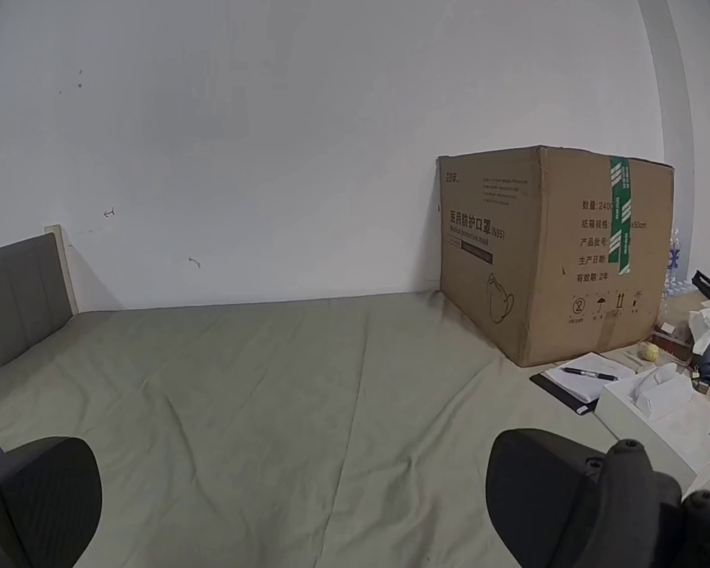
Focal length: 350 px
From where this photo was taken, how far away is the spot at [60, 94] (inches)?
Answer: 34.7 in
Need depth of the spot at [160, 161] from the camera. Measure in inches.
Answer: 41.4 in
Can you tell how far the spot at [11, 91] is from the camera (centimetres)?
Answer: 80.8 cm
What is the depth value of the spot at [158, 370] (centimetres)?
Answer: 73.7 cm
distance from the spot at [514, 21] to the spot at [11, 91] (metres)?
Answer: 2.155 m
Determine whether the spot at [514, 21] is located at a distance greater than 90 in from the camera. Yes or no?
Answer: No
